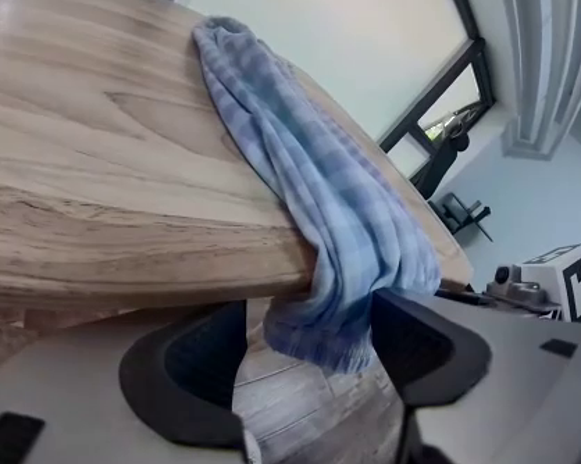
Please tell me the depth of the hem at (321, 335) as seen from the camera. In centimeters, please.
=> 9.6 cm
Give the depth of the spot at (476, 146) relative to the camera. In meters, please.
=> 1.572 m
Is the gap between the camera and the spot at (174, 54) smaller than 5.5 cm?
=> no
